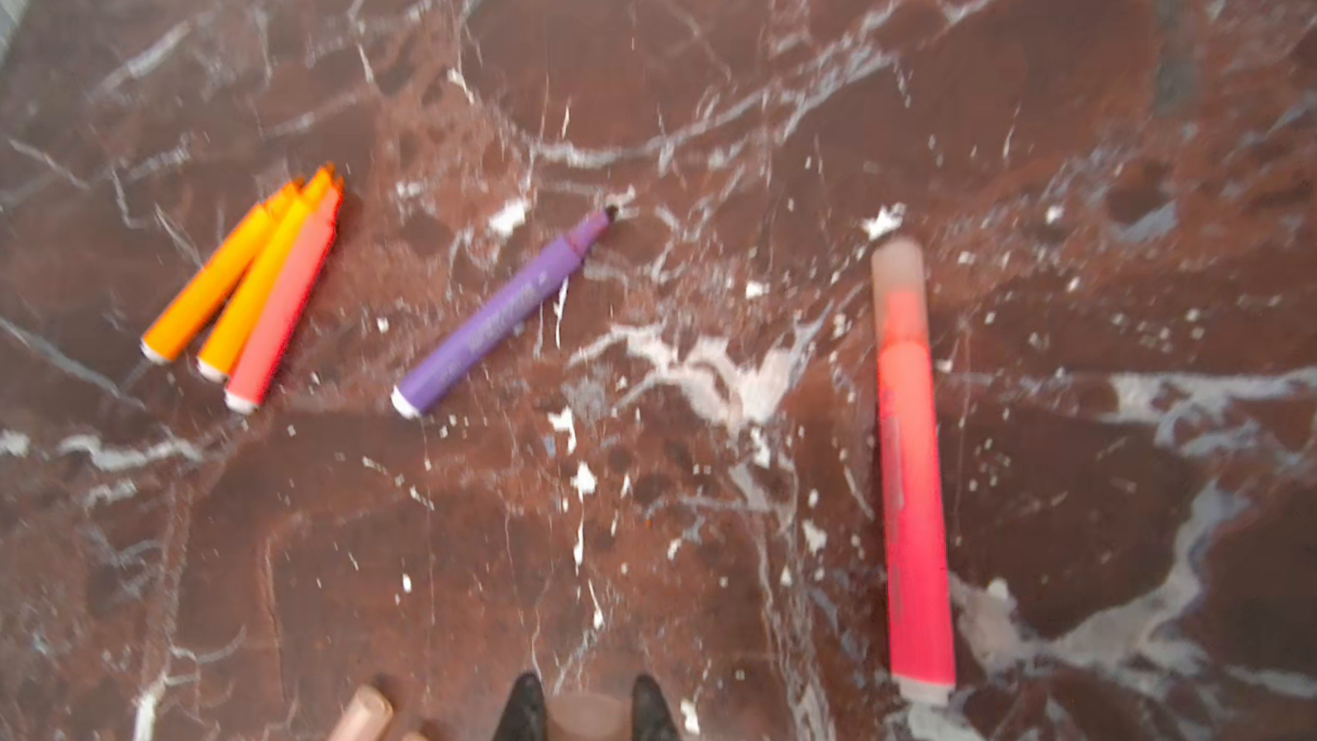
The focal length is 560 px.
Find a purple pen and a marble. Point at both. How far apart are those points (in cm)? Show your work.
Purple pen: pixel (535, 283), depth ≈ 23.5 cm
Marble: pixel (116, 579), depth ≈ 27.8 cm
Offset in the image plane ≈ 24.9 cm
Depth offset = 27.8 - 23.5 = 4.3 cm
Straight-line distance = √(offset in the image plane² + depth offset²) = √(24.9² + 4.3²) = 25.3 cm
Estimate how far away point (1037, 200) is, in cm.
19.2
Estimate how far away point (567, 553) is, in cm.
20.9
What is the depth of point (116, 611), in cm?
27.2
